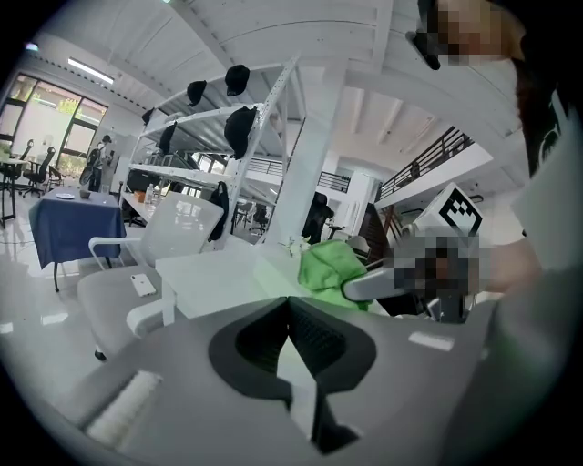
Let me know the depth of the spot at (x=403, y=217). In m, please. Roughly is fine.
4.02
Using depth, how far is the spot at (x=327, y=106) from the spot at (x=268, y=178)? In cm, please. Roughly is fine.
556
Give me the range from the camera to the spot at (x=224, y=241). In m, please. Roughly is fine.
0.62
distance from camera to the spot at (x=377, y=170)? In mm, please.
5028
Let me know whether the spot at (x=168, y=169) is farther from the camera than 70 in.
No
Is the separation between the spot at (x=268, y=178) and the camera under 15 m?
Yes
